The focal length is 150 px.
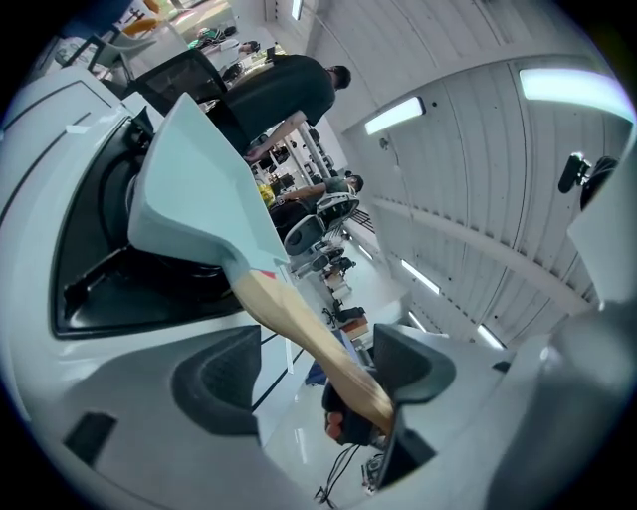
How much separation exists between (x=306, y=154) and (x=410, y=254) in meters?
3.49

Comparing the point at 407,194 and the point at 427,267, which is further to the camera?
the point at 427,267

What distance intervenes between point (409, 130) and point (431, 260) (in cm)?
251.4

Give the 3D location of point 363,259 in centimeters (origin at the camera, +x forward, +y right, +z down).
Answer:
(529.7, 160.1, 20.3)

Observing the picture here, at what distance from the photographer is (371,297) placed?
468.1 centimetres

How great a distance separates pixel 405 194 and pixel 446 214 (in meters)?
0.86

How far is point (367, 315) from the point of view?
4.46 metres

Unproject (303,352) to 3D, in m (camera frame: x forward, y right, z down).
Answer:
(0.358, -0.043, 0.262)

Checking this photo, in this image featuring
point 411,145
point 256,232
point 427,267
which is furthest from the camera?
point 427,267

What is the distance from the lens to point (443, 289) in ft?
9.19

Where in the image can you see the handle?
(309, 335)

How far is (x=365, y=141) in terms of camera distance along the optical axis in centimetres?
262.1

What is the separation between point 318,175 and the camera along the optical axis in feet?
9.76

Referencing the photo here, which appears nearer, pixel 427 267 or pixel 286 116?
pixel 286 116

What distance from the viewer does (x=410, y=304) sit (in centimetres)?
471.2

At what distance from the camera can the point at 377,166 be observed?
282.4 cm

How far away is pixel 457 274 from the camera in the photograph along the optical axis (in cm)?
218.8

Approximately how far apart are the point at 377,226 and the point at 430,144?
2846 mm
